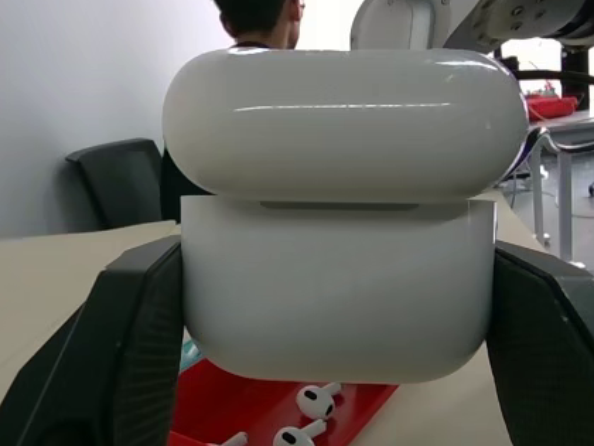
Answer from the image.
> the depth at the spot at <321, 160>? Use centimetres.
~7.8 centimetres
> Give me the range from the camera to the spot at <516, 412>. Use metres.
~0.080 metres
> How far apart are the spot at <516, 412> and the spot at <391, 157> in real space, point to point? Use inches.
~1.6 inches
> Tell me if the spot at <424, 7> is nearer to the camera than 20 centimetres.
nope
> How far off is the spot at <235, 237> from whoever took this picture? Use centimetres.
~8.8 centimetres
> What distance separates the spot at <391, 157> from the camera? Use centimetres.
~7.7 centimetres
